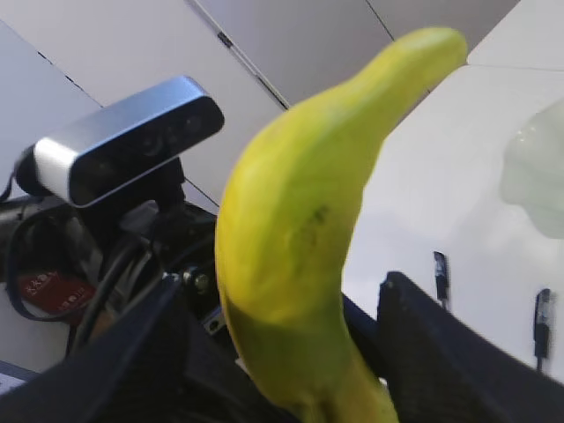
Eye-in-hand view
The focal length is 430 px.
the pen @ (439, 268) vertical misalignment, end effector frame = down 8.6 inches
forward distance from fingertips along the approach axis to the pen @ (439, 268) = 12.9 inches
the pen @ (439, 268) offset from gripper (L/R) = right 7.7 inches
